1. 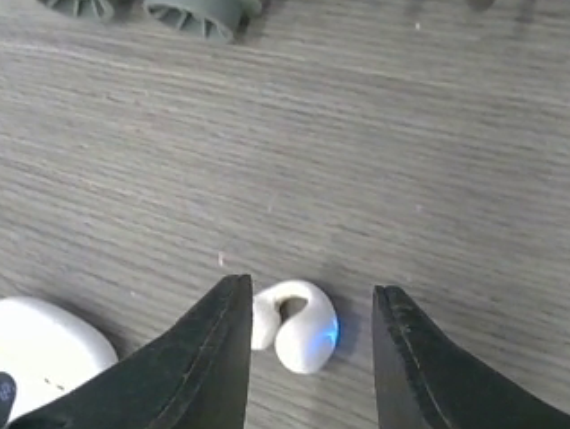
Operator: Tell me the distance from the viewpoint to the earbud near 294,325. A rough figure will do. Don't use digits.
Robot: seven inches
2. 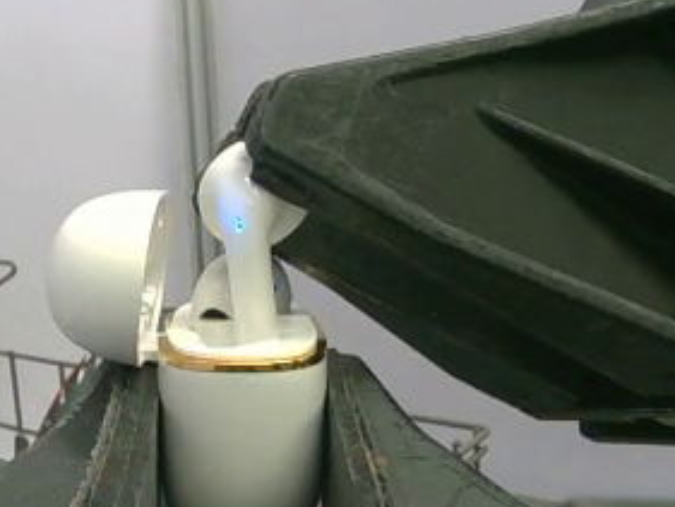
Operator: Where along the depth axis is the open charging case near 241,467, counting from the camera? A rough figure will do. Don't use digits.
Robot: five inches
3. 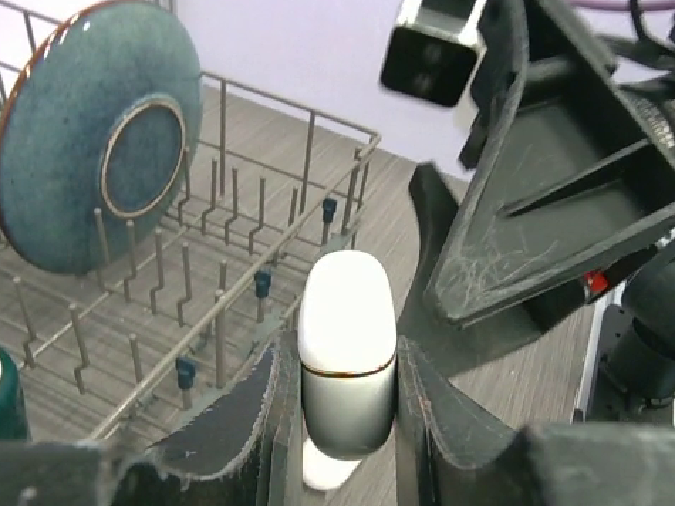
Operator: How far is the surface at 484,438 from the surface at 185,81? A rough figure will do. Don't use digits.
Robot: sixteen inches
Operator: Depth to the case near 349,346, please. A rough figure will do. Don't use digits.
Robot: five inches
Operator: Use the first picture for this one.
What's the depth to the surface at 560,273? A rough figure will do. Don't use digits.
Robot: six inches
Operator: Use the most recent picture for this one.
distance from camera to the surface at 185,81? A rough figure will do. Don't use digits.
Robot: seventeen inches
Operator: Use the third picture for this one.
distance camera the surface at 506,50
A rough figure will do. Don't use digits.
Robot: seven inches
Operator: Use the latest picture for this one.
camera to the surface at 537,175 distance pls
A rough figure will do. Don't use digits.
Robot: six inches
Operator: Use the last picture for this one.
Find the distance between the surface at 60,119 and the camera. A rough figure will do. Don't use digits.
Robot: fourteen inches
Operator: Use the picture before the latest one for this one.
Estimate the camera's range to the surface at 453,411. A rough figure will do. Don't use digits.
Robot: thirty-six inches
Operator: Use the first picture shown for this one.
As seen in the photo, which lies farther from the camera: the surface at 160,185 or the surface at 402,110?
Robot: the surface at 160,185
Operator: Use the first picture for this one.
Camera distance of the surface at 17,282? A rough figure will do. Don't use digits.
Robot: nine inches
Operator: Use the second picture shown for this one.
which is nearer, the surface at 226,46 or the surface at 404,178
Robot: the surface at 404,178
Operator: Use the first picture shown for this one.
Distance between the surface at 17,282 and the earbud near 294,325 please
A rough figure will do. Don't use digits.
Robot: four inches
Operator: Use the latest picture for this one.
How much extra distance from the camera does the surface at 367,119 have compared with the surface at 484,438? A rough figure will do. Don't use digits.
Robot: twenty-eight inches
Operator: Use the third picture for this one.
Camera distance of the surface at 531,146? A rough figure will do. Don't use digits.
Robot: seven inches
